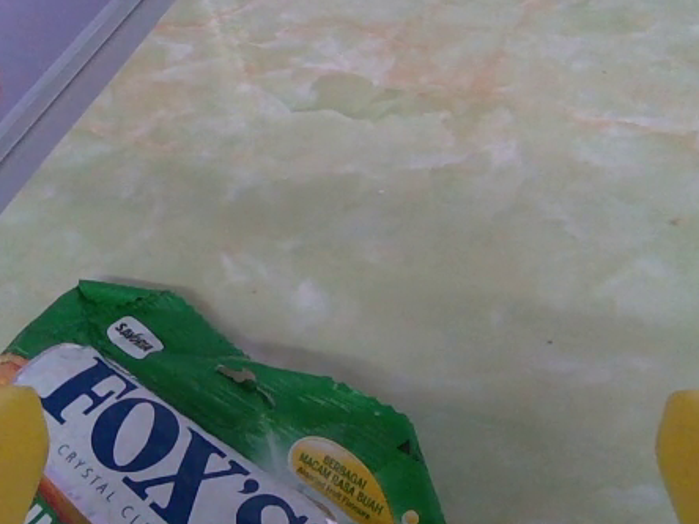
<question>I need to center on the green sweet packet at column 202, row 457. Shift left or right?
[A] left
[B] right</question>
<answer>A</answer>
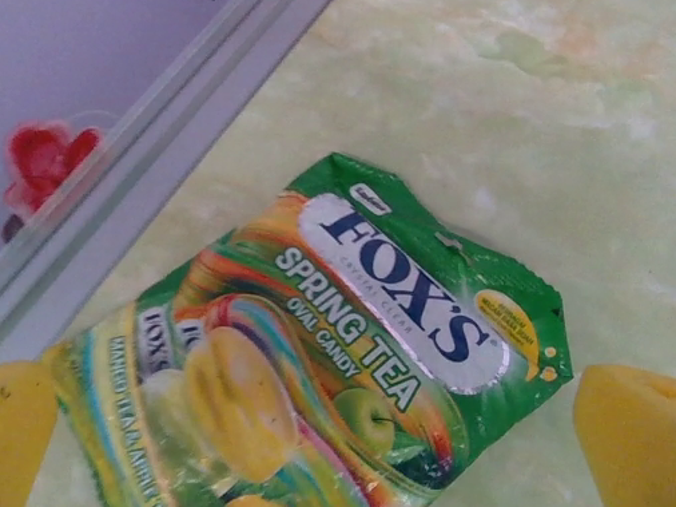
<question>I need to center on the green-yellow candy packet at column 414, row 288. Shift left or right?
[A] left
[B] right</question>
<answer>B</answer>
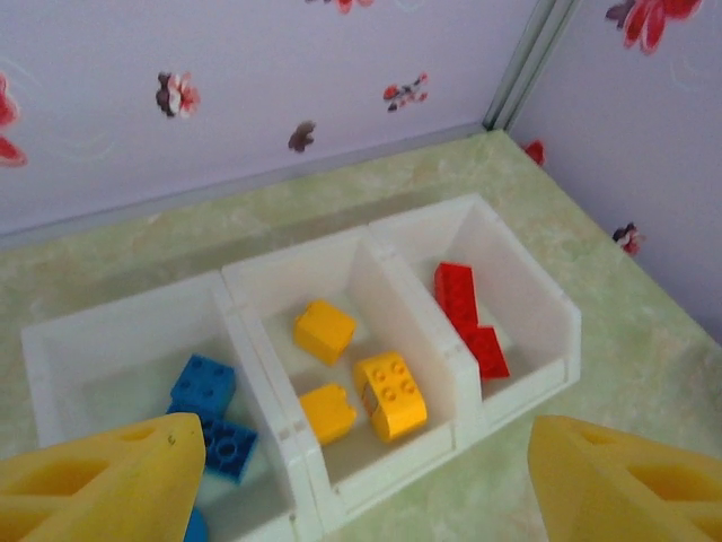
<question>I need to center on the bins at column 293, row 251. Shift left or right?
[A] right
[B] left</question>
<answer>B</answer>
